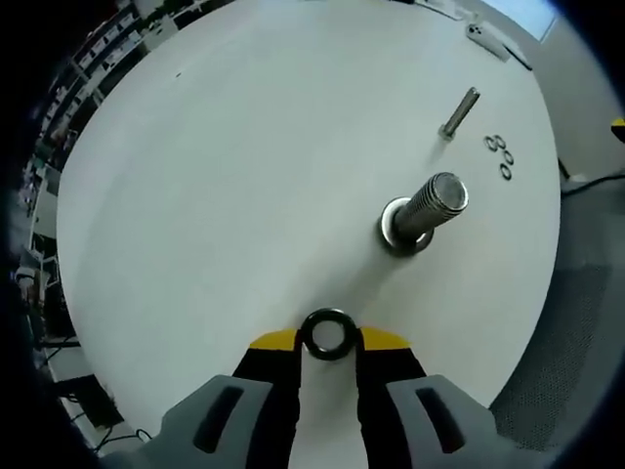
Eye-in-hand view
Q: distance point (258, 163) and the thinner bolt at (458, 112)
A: 17 centimetres
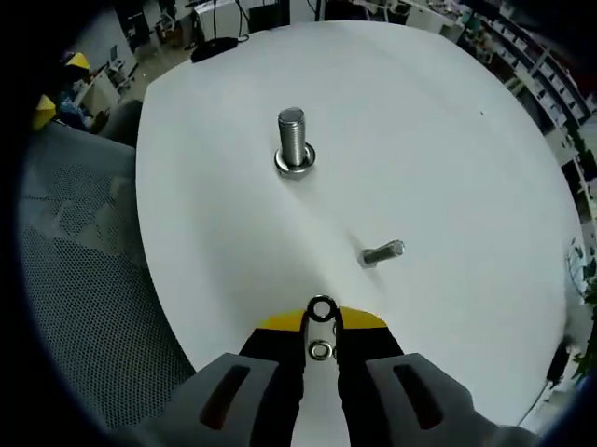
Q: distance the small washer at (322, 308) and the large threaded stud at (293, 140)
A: 12 centimetres
